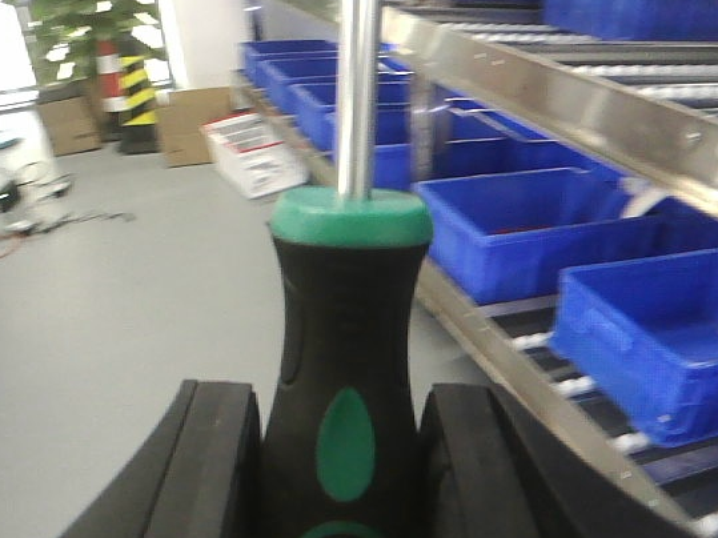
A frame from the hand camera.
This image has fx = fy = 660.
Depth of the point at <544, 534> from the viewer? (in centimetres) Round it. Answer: 8
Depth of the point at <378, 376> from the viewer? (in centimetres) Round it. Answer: 11
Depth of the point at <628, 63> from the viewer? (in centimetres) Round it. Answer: 113
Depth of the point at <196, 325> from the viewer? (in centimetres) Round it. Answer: 205
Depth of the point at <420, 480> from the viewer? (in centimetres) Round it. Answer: 11
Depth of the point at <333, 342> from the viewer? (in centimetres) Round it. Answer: 11
